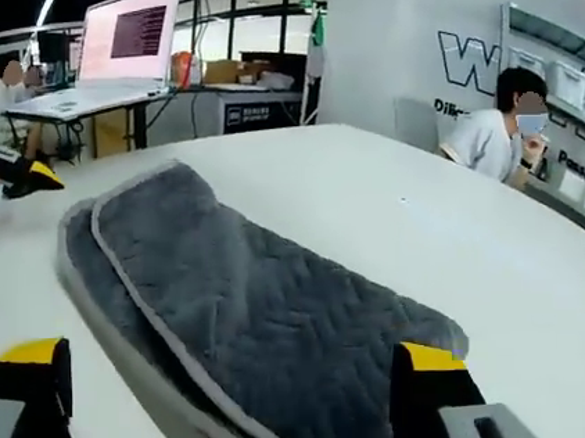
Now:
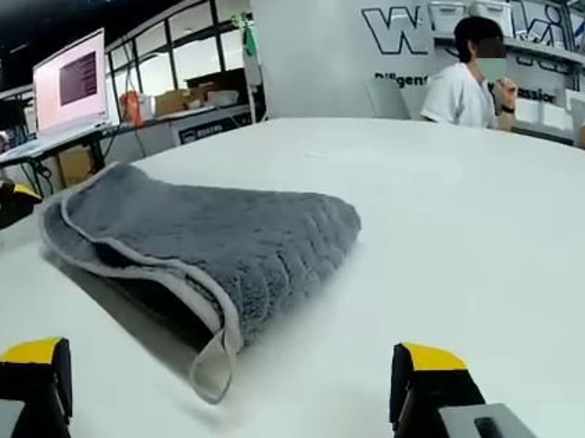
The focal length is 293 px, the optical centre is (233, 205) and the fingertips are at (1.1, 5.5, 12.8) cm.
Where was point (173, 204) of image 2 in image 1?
[255, 262]
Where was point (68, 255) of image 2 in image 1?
[96, 307]
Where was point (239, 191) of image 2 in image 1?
[345, 273]
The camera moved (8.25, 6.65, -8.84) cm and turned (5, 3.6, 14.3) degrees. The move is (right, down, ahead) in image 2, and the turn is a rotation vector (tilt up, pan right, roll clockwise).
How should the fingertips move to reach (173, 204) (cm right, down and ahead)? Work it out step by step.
Same point in image 1: (255, 262)
Lens distortion: small
With the camera's turn undone = (255, 262) rotated by (-5, -3.6, -14.3) degrees = (254, 283)
Shift in x = 254 - 173 = 81 px
Pixels from centre = 254 - 233 = 21 px
Depth = (focal length · move right - pixels from centre · move ahead) / shift = (293 · 8.25 - 21 · (-8.84)) / 81 = (2417.25 - (-185.64)) / 81 = 2602.89 / 81 = 32.1 cm
Right of the camera = (x - centre x) · depth / focal length = (173 - 233) · 32.1 / 293 = -6.6 cm
Down from the camera = (y - centre y) · depth / focal length = (204 - 205) · 32.1 / 293 = -0.1 cm
From the fingertips = (right, down, depth) - fingertips = (-6.6, -0.1, 32.1) - (1.1, 5.5, 12.8) = (-7.7, -5.6, 19.3) cm
Between the fingers? no
